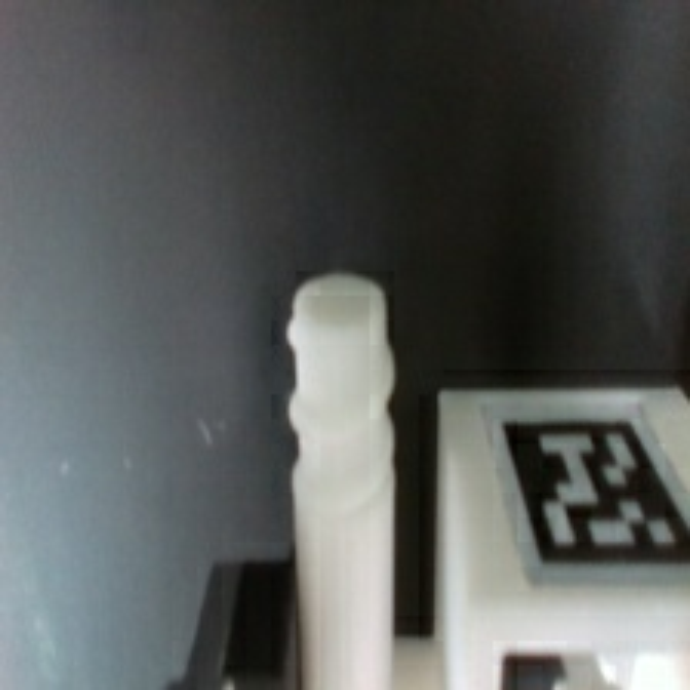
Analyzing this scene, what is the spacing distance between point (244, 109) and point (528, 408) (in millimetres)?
52

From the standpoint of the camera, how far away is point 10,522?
0.094 m

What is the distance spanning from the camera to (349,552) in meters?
0.066

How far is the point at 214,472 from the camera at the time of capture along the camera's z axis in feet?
0.293

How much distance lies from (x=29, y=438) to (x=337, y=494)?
0.062 meters

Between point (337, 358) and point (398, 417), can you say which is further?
point (398, 417)

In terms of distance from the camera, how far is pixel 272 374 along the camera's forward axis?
8.4 centimetres

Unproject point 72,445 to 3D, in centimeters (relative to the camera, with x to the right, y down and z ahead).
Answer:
(-5.1, 1.1, 9.0)

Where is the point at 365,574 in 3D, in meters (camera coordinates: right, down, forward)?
(0.002, 0.018, 0.067)

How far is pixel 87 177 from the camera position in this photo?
0.257ft

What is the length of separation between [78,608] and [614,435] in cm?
9.9

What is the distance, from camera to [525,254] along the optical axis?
0.252 feet

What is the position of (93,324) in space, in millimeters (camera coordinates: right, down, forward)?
(-44, -1, 84)

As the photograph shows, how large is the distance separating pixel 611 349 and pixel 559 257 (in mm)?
13

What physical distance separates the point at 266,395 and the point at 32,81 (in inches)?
1.79

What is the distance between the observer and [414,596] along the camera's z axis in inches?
3.63

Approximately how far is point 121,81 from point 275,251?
2.7 centimetres

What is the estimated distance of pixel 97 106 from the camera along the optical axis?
7.6 cm

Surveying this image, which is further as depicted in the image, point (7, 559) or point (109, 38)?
point (7, 559)

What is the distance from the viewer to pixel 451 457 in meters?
0.071
